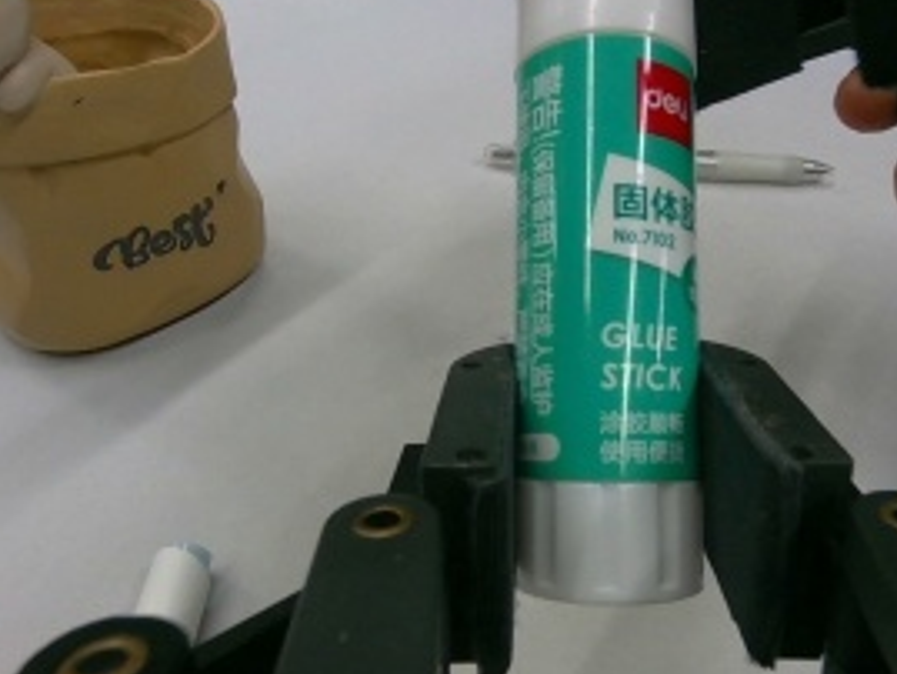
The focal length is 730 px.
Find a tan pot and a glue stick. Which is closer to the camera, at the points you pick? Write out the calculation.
Tan pot: at (98, 205), depth ≈ 17.6 cm
Glue stick: at (605, 311), depth ≈ 7.9 cm
Depths: 7.9 < 17.6
Closer: glue stick
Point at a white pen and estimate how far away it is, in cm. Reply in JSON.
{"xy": [721, 165], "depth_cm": 30.6}
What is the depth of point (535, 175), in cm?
8.4
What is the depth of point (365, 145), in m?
0.302
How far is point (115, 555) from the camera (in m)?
0.164
